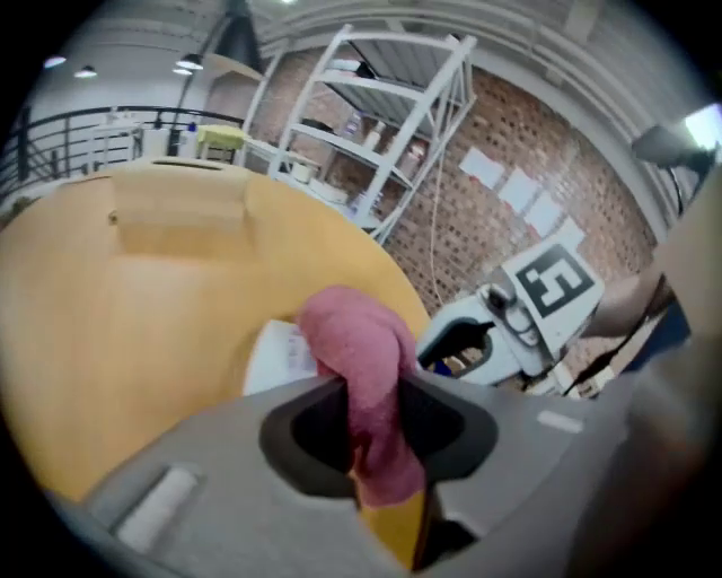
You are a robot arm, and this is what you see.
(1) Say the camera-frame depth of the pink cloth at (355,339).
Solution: 10.2 centimeters
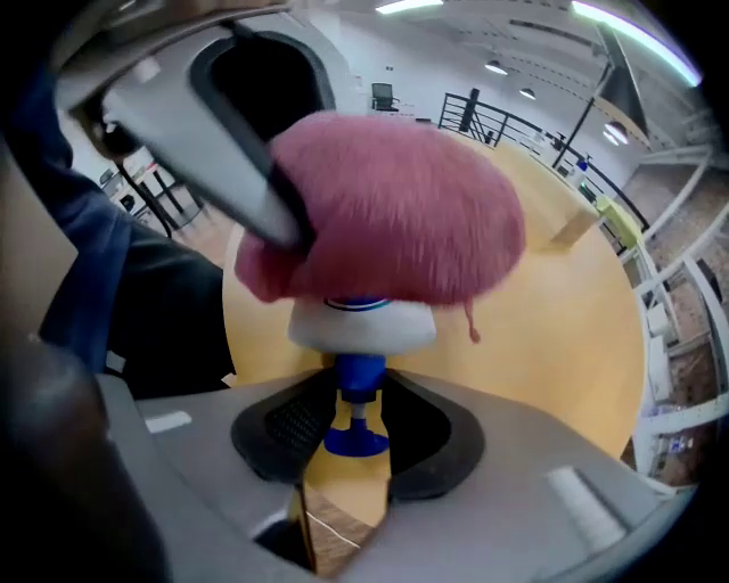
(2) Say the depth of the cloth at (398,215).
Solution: 4.9 centimeters
